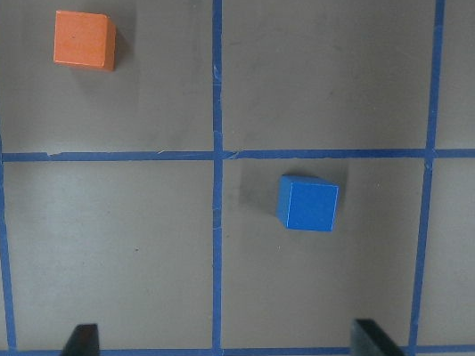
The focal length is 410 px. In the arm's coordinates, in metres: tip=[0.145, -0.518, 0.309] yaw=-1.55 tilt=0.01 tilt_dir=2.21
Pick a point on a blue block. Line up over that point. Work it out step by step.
Blue block: at (307, 198)
Spot straight below the gripper: (204, 206)
Gap right in the image ≈ 0.105 m
Gap up in the image ≈ 0.014 m
Image right, in the arm's axes = (cos(yaw), sin(yaw)) = (cos(-1.55), sin(-1.55)) = (0.021, -1.000)
Image up, in the arm's axes = (-sin(yaw), cos(yaw)) = (1.000, 0.021)
Move = gap right × image right + gap up × image up = 0.105 × (0.021, -1.000) + 0.014 × (1.000, 0.021) = (0.016, -0.105) m
Goal = tip + move = (0.145, -0.518) + (0.016, -0.105) = (0.161, -0.623) m
Length of the move = √(0.016² + (-0.105)²) = 0.106 m
Lined up to begin with (within 0.02 m)? 0.106 ≥ 0.02, so no
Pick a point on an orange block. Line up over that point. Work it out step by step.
Orange block: at (85, 35)
Spot straight below the gripper: (204, 206)
Gap right in the image ≈ -0.111 m
Gap up in the image ≈ 0.177 m
Image right, in the arm's axes = (cos(yaw), sin(yaw)) = (cos(-1.55), sin(-1.55)) = (0.021, -1.000)
Image up, in the arm's axes = (-sin(yaw), cos(yaw)) = (1.000, 0.021)
Move = gap right × image right + gap up × image up = -0.111 × (0.021, -1.000) + 0.177 × (1.000, 0.021) = (0.175, 0.115) m
Goal = tip + move = (0.145, -0.518) + (0.175, 0.115) = (0.320, -0.403) m
Length of the move = √(0.175² + 0.115²) = 0.209 m
Lined up to begin with (within 0.02 m)? 0.209 ≥ 0.02, so no
